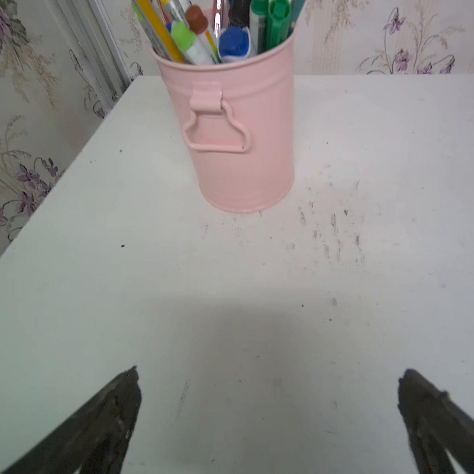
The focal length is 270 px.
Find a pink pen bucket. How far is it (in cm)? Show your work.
Position in the image: (263, 143)
Endpoints: (225, 63), (241, 213)
Apparent span = √((241 - 225)² + (213 - 63)²) = 151 px
True span ≈ 11.3 cm
Depth = focal length · true span / apparent span = 270 · 11.3 / 151 = 20.2 cm
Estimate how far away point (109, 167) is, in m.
0.28
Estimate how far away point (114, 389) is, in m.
0.08
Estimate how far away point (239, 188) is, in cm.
21.4
